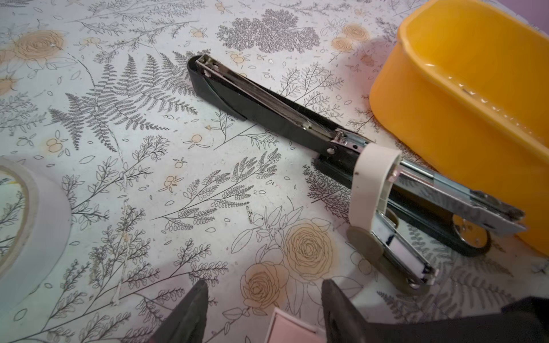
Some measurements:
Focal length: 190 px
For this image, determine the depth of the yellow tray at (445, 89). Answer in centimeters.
Depth: 13.6 cm.
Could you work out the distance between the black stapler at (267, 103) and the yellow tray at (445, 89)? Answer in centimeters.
~12.9 cm
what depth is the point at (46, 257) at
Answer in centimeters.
Roughly 11.5 cm.
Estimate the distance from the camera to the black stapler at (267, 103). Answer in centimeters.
That's 16.1 cm.
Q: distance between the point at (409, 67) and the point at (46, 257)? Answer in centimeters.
They're about 27.7 cm apart.
